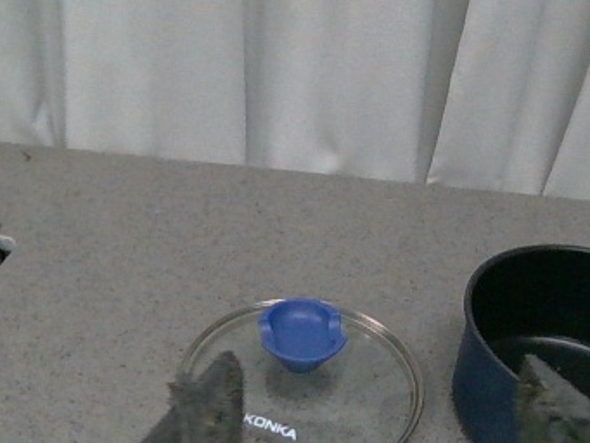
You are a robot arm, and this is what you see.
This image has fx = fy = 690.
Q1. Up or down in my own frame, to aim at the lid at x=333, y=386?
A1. Down.

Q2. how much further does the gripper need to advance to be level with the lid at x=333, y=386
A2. About 29.1 cm.

